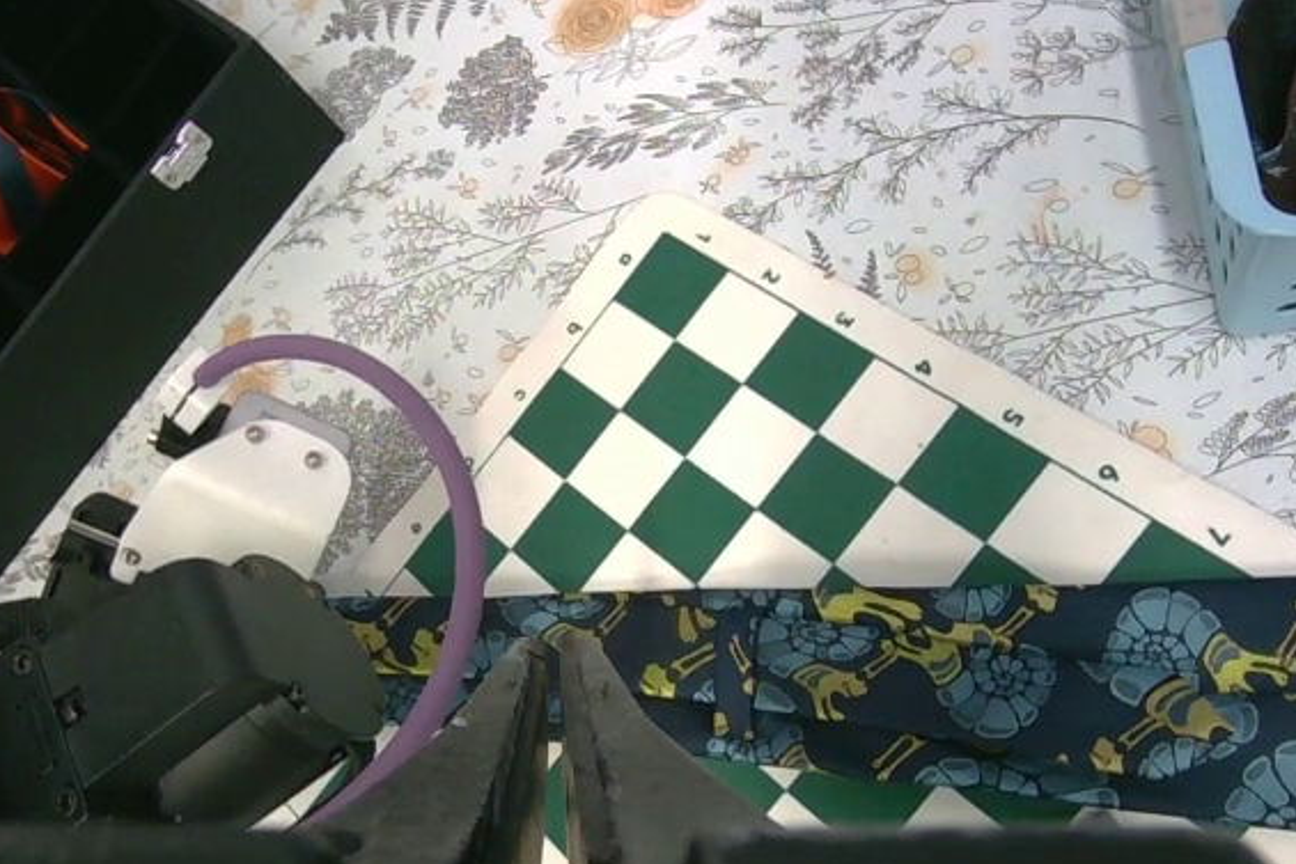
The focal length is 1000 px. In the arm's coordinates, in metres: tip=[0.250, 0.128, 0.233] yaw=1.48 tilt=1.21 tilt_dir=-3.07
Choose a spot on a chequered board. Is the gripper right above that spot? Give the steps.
Chequered board: at (732, 436)
Spot straight below the gripper: (816, 766)
Gap right in the image: about -0.024 m
Gap up in the image: about 0.129 m
Image right, in the arm's axes = (cos(yaw), sin(yaw)) = (cos(1.48), sin(1.48)) = (0.091, 0.996)
Image up, in the arm's axes = (-sin(yaw), cos(yaw)) = (-0.996, 0.091)
Move = gap right * image right + gap up * image up = -0.024 * (0.091, 0.996) + 0.129 * (-0.996, 0.091) = (-0.131, -0.012) m
Target = tip + move = (0.250, 0.128) + (-0.131, -0.012) = (0.119, 0.116) m
Length of the move = sqrt((-0.131)^2 + (-0.012)^2) = 0.132 m
Lined up (within 0.02 m)? 0.132 >= 0.02, so no
